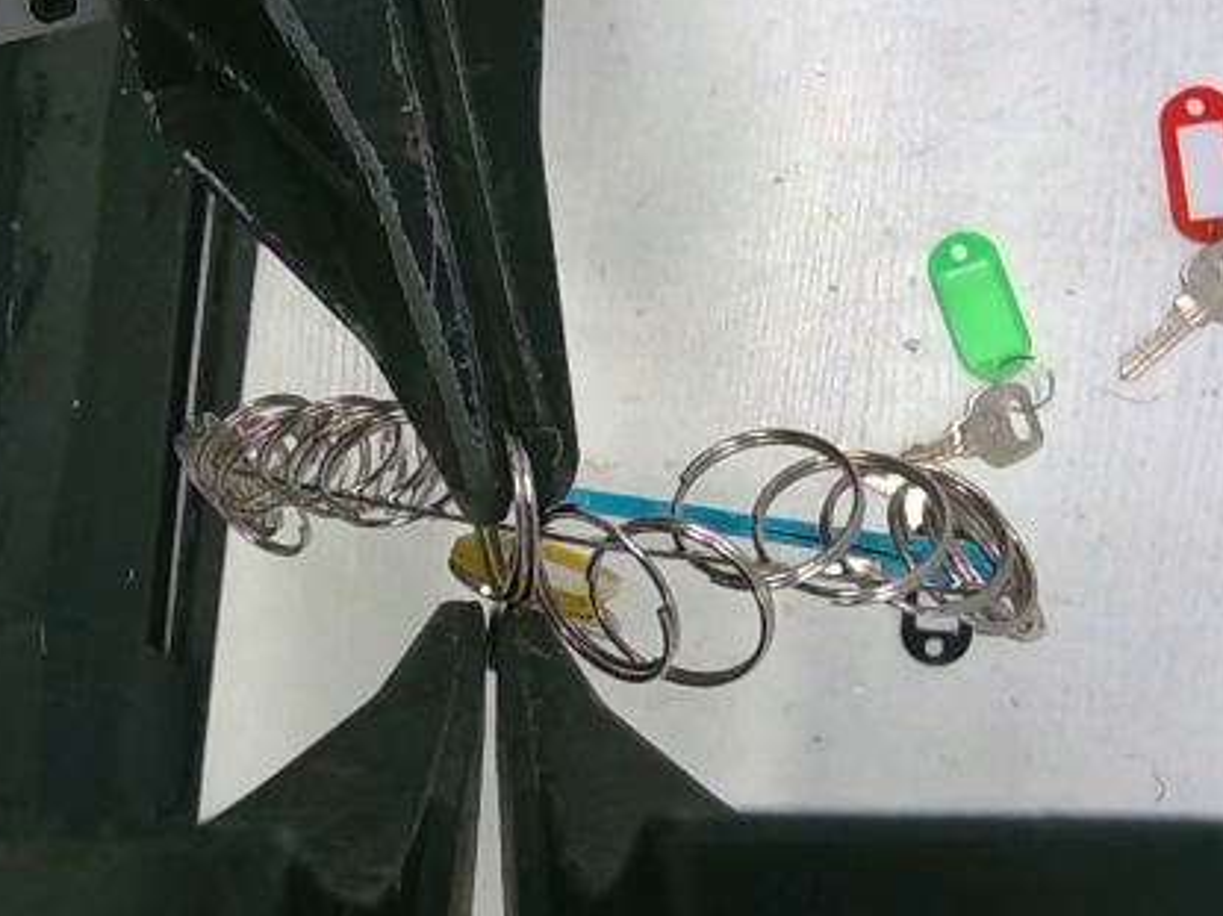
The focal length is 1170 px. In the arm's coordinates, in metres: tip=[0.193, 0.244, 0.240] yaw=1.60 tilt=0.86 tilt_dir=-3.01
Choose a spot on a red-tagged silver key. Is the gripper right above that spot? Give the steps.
Red-tagged silver key: pixel (1200, 157)
Going straight down, the gripper lands at: (583, 537)
Gap right in the picture ≈ 0.195 m
Gap up in the picture ≈ 0.121 m
Picture right, in the arm's axes = (cos(yaw), sin(yaw)) = (cos(1.60), sin(1.60)) = (-0.029, 1.000)
Picture up, in the arm's axes = (-sin(yaw), cos(yaw)) = (-1.000, -0.029)
Move = gap right × picture right + gap up × picture up = 0.195 × (-0.029, 1.000) + 0.121 × (-1.000, -0.029) = (-0.127, 0.191) m
New position = tip + move = (0.193, 0.244) + (-0.127, 0.191) = (0.066, 0.435) m
Distance to move = √((-0.127)² + 0.191²) = 0.229 m
Lined up (within 0.02 m)? 0.229 ≥ 0.02, so no
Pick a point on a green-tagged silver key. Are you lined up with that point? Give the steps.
Green-tagged silver key: pixel (1009, 425)
Going straight down, the gripper lands at: (583, 537)
Gap right in the picture ≈ 0.136 m
Gap up in the picture ≈ 0.037 m
Picture right, in the arm's axes = (cos(yaw), sin(yaw)) = (cos(1.60), sin(1.60)) = (-0.029, 1.000)
Picture up, in the arm's axes = (-sin(yaw), cos(yaw)) = (-1.000, -0.029)
Move = gap right × picture right + gap up × picture up = 0.136 × (-0.029, 1.000) + 0.037 × (-1.000, -0.029) = (-0.041, 0.135) m
New position = tip + move = (0.193, 0.244) + (-0.041, 0.135) = (0.152, 0.379) m
Distance to move = √((-0.041)² + 0.135²) = 0.141 m
Lined up (within 0.02 m)? 0.141 ≥ 0.02, so no
